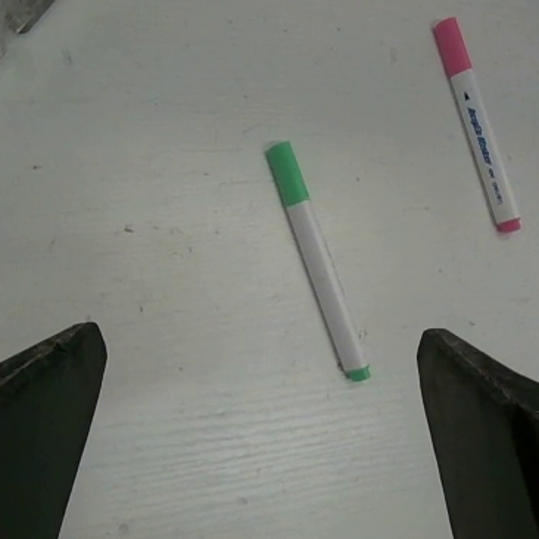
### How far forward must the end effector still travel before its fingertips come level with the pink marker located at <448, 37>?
Roughly 22.0 centimetres

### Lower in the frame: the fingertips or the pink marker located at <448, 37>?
The fingertips

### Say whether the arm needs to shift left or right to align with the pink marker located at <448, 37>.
Right

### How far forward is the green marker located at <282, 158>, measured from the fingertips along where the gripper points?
Roughly 14.0 centimetres

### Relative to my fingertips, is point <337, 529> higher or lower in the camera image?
Lower

